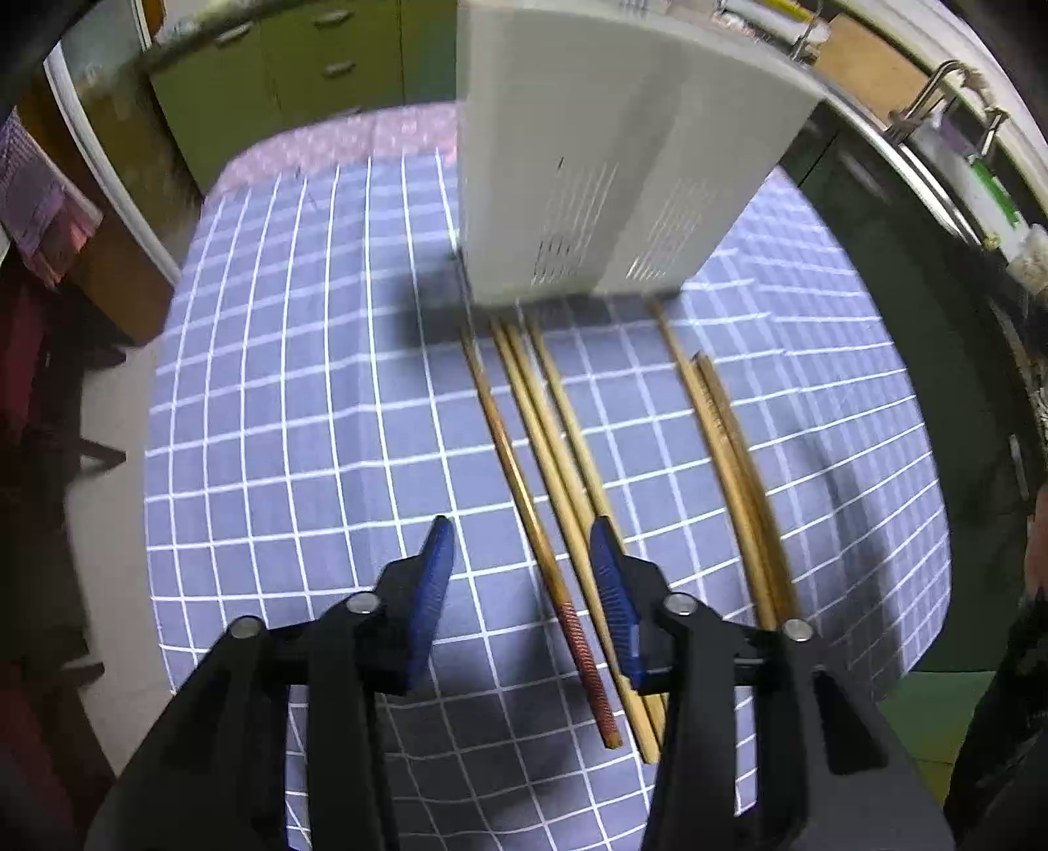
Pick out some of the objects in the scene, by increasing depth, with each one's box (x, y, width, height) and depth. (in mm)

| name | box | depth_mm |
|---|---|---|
| wooden chopstick | [650, 302, 146, 327] | 178 |
| wooden chopstick | [693, 352, 107, 273] | 181 |
| wooden chopstick | [493, 322, 172, 441] | 181 |

